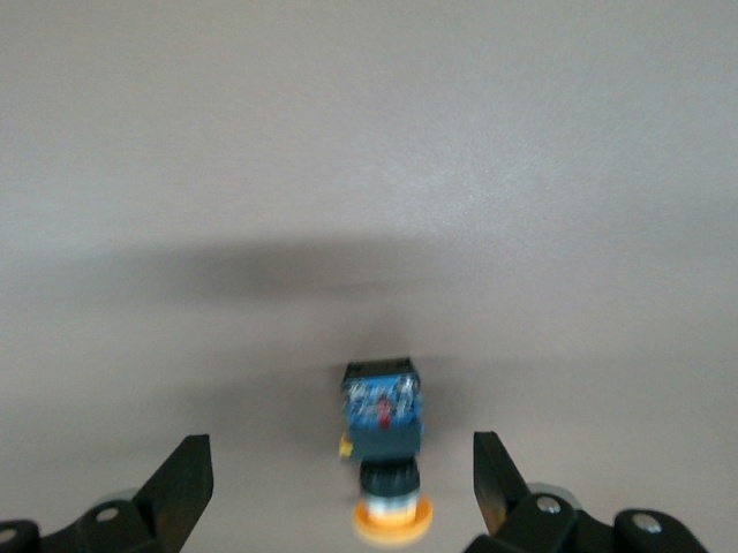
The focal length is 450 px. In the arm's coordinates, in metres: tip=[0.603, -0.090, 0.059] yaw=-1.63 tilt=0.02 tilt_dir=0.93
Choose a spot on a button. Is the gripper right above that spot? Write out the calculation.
Button: pixel (384, 436)
Where the gripper would land: (347, 406)
Gap right in the picture: about 0.017 m
Gap up in the picture: about -0.014 m
Picture right, in the arm's axes = (cos(yaw), sin(yaw)) = (cos(-1.63), sin(-1.63)) = (-0.059, -0.998)
Picture up, in the arm's axes = (-sin(yaw), cos(yaw)) = (0.998, -0.059)
Move = gap right * picture right + gap up * picture up = 0.017 * (-0.059, -0.998) + (-0.014) * (0.998, -0.059) = (-0.015, -0.016) m
Goal = tip + move = (0.603, -0.090) + (-0.015, -0.016) = (0.588, -0.106) m
Distance to move = sqrt((-0.015)^2 + (-0.016)^2) = 0.022 m
Lined up (within 0.02 m)? 0.022 >= 0.02, so no
